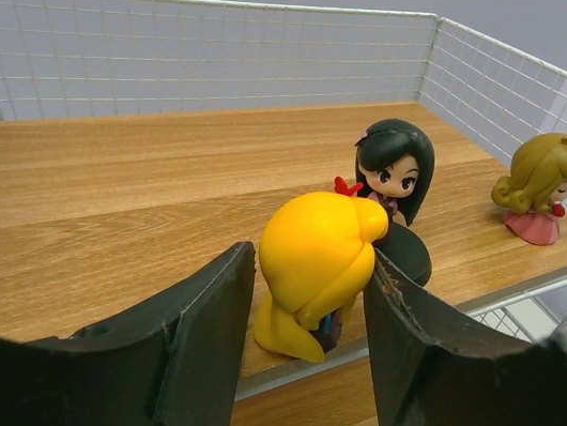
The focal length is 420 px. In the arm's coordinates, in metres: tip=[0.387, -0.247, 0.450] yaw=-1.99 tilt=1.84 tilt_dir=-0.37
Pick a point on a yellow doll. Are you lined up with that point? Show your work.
Yellow doll: pixel (317, 255)
Spot straight below the gripper: (306, 255)
Gap right in the image ≈ 0.000 m
Gap up in the image ≈ -0.024 m
Image right, in the arm's axes = (cos(yaw), sin(yaw)) = (cos(-1.99), sin(-1.99)) = (-0.407, -0.913)
Image up, in the arm's axes = (-sin(yaw), cos(yaw)) = (0.913, -0.407)
Move = gap right * image right + gap up * image up = 0.000 * (-0.407, -0.913) + (-0.024) * (0.913, -0.407) = (-0.022, 0.010) m
Goal = tip + move = (0.387, -0.247) + (-0.022, 0.010) = (0.365, -0.237) m
Distance to move = sqrt((-0.022)^2 + 0.010^2) = 0.024 m
Lined up (within 0.02 m)? 0.024 >= 0.02, so no
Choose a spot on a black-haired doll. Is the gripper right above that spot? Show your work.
Black-haired doll: pixel (395, 153)
Spot straight below the gripper: (306, 255)
Gap right in the image ≈ 0.029 m
Gap up in the image ≈ 0.037 m
Image right, in the arm's axes = (cos(yaw), sin(yaw)) = (cos(-1.99), sin(-1.99)) = (-0.407, -0.913)
Image up, in the arm's axes = (-sin(yaw), cos(yaw)) = (0.913, -0.407)
Move = gap right * image right + gap up * image up = 0.029 * (-0.407, -0.913) + 0.037 * (0.913, -0.407) = (0.022, -0.042) m
Goal = tip + move = (0.387, -0.247) + (0.022, -0.042) = (0.409, -0.289) m
Distance to move = sqrt(0.022^2 + (-0.042)^2) = 0.047 m
Lined up (within 0.02 m)? 0.047 >= 0.02, so no
